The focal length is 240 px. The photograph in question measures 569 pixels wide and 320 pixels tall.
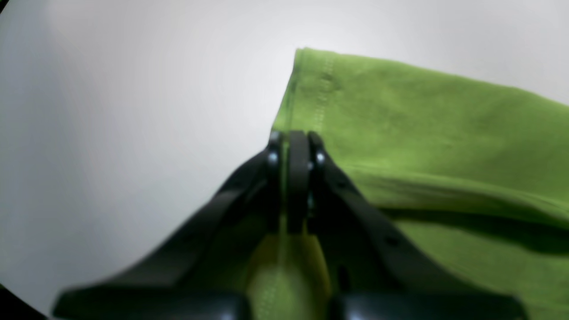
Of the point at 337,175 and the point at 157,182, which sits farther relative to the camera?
the point at 157,182

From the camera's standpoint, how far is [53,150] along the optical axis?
0.159 m

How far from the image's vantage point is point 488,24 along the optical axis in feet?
0.558

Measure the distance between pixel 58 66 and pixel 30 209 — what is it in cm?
10.7

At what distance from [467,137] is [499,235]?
6.1 cm

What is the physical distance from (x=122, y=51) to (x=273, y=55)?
114 millimetres

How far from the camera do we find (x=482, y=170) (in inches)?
5.64

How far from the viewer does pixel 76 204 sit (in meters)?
0.149

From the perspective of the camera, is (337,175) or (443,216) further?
(443,216)

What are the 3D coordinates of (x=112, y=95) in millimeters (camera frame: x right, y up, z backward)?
(-124, 47, -168)

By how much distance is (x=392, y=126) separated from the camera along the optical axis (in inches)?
5.99

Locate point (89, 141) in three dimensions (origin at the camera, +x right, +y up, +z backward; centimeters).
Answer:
(-13.4, 1.4, -16.0)

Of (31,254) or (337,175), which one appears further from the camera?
(31,254)

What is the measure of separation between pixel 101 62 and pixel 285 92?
0.461ft

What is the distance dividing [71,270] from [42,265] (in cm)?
2.0

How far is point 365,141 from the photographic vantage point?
0.490 ft

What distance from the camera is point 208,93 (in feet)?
0.540

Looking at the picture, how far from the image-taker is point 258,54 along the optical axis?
17.1 centimetres

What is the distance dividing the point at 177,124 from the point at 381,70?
0.140 meters

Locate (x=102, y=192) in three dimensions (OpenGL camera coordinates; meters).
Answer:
(-0.117, -0.019, -0.150)

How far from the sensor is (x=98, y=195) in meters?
0.150
